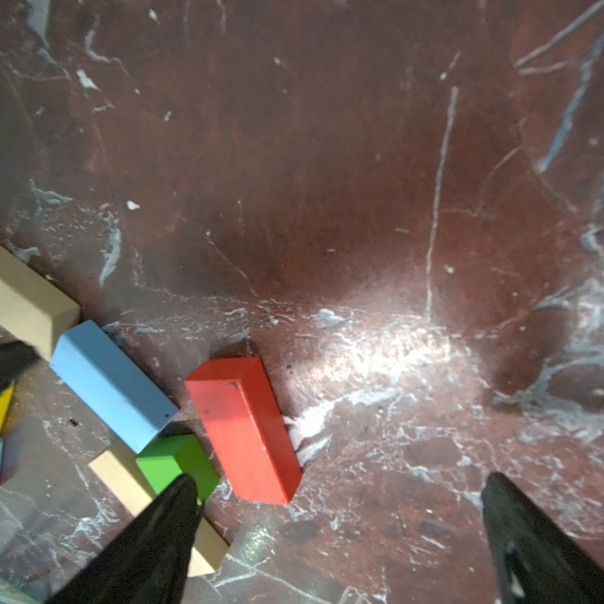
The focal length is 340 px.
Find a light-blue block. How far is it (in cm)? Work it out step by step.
Pixel: (114, 384)
Edge pixels: (62, 334), (159, 433)
Apparent size = √((159 − 62)² + (433 − 334)²) = 139 px
Physical size ≈ 6.1 cm
Distance from the camera = focal length × physical size ÷ apparent size = 340 × 6.1 ÷ 139 = 14.9 cm
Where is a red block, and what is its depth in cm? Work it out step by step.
Pixel: (243, 429)
Edge pixels: (217, 358), (275, 505)
Apparent size = √((275 − 217)² + (505 − 358)²) = 158 px
Physical size ≈ 6.5 cm
Distance from the camera = focal length × physical size ÷ apparent size = 340 × 6.5 ÷ 158 = 14.0 cm
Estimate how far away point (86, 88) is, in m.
0.119
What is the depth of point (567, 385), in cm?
10.2
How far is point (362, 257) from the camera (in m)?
0.108
